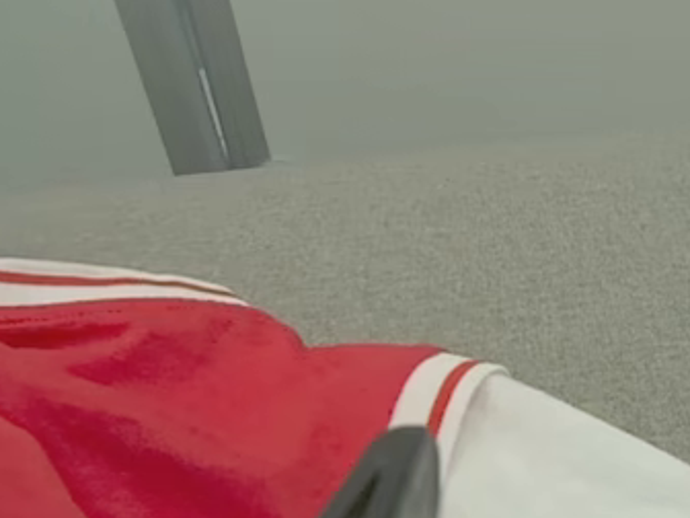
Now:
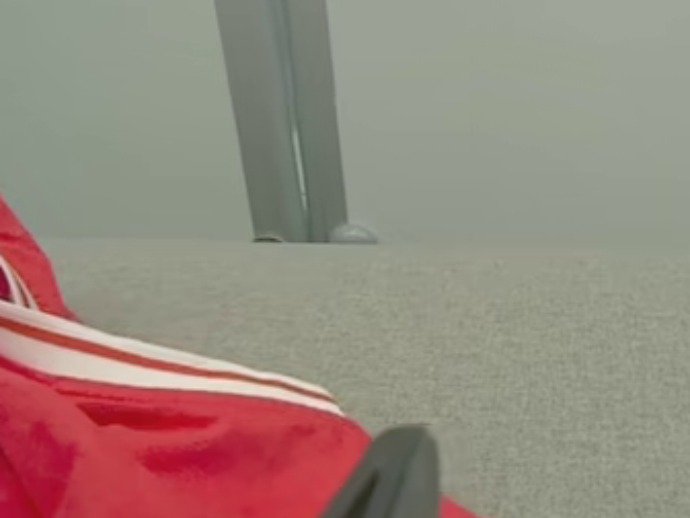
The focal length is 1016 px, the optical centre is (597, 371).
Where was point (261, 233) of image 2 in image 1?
[178, 170]
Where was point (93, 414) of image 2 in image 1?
[2, 339]
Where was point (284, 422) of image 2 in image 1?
[199, 319]
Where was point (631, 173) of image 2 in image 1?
[554, 70]
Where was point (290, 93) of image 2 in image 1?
[191, 29]
